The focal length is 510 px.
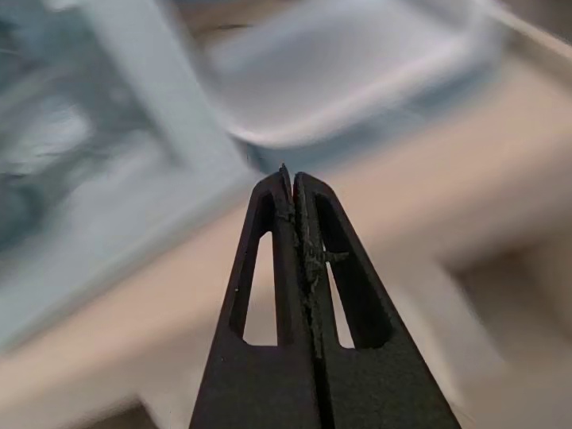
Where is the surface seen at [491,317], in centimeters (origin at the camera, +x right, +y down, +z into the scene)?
(36.4, 18.3, 94.7)

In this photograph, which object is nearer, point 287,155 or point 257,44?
point 287,155

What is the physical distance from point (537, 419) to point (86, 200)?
84.5 cm

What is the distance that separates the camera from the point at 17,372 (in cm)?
55.6

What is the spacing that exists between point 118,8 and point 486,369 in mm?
788

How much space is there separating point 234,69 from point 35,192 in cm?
38.0

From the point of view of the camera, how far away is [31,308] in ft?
1.872

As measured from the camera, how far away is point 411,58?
27.34 inches

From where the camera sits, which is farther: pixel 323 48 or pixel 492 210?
pixel 323 48

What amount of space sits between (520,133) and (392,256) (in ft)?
0.599

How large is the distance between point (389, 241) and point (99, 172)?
0.363 meters

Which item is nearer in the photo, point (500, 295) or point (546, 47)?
point (546, 47)

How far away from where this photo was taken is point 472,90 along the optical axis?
1.975 feet

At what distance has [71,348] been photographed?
0.552 metres

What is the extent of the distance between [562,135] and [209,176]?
36.6cm

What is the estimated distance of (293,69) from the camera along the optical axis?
785 millimetres

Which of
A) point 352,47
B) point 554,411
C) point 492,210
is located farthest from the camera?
point 554,411

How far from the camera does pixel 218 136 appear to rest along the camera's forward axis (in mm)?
562

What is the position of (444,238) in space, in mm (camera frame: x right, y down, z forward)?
(163, 25, 547)

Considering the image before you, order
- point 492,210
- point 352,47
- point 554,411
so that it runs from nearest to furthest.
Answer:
point 492,210 < point 352,47 < point 554,411

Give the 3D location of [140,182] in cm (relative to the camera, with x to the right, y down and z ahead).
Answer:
(-17.7, -3.9, 61.3)

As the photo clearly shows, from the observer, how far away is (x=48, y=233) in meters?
0.623

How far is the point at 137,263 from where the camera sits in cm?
60.6
